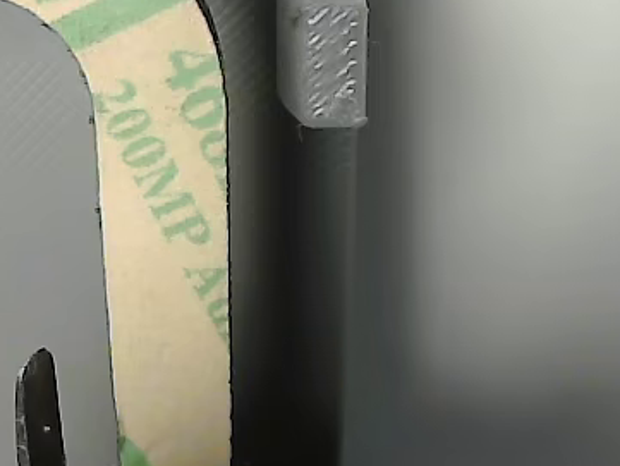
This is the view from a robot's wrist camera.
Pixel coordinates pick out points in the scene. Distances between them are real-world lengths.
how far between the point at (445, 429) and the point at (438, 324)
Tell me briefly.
They're about 2.2cm apart.
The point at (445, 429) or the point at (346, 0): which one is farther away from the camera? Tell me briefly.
That's the point at (445, 429).
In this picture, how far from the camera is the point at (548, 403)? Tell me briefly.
I'd say 20.8cm.
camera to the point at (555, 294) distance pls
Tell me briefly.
Somewhere near 19.9cm.
